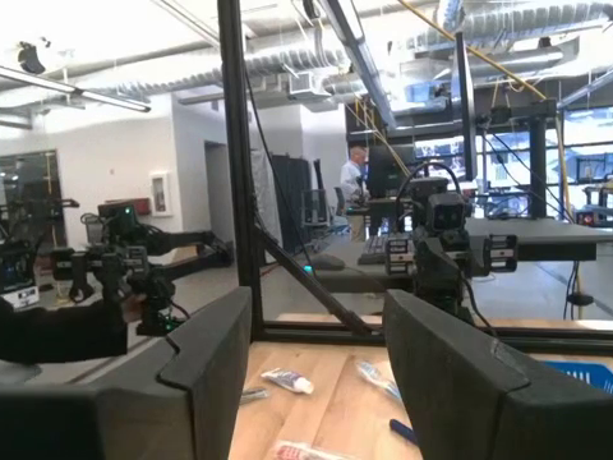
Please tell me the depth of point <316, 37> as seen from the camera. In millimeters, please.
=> Point <316, 37> sits about 4294 mm away.
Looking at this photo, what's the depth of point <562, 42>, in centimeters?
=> 458.0 cm, roughly.
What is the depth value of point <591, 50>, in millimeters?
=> Somewhere near 4539 mm.
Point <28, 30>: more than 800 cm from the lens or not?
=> No
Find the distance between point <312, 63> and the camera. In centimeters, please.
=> I'd say 450.6 cm.
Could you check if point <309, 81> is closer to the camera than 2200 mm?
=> No
